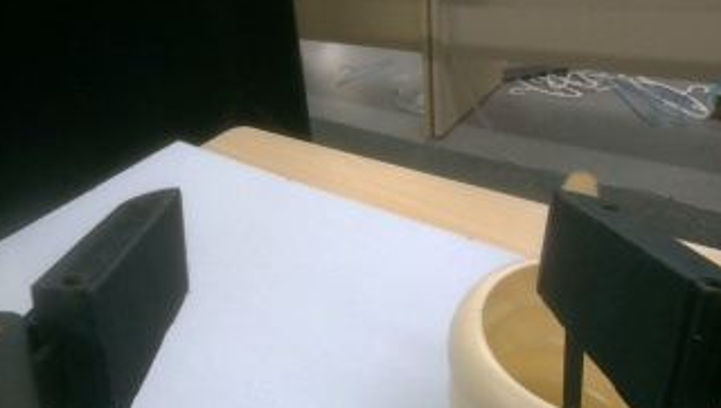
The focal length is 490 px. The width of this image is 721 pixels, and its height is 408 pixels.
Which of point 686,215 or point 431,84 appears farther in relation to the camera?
point 431,84

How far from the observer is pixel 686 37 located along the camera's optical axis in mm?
1321

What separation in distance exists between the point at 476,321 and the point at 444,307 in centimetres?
14.1

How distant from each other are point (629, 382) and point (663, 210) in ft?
5.281

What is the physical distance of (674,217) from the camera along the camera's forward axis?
1443 mm

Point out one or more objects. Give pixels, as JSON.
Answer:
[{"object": "cup", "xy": [528, 386]}, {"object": "stick", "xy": [575, 361]}]

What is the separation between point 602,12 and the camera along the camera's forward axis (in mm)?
1385

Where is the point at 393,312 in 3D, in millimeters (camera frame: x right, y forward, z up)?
(22, 352, -76)

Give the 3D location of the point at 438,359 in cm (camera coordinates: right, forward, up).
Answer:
(4.8, 31.7, -9.7)

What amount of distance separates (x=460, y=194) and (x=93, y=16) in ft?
2.877

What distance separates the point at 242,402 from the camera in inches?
11.94

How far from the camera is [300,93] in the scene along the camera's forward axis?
1443 millimetres

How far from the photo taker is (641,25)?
4.456 ft

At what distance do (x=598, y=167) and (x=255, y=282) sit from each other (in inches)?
60.73

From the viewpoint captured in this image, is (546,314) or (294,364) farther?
(294,364)

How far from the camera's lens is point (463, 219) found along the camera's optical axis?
1.486 ft

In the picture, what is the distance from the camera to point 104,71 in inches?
38.95

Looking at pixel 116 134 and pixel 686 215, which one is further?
pixel 686 215
